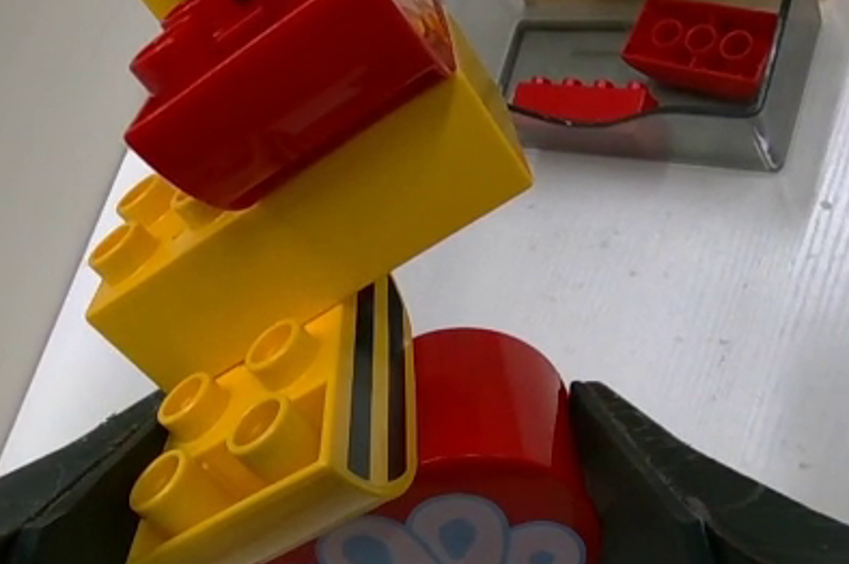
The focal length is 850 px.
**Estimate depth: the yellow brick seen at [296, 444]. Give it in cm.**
~9.5 cm

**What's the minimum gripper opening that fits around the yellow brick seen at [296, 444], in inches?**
~1.5 in

